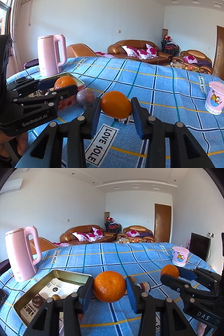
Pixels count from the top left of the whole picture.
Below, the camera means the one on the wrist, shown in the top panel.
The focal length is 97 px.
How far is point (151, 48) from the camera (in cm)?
296.0
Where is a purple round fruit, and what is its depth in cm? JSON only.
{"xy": [85, 97], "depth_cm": 22.6}
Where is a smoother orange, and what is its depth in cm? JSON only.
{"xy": [116, 103], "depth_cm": 10.4}
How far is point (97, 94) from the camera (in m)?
0.30
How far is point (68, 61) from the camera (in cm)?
56.0
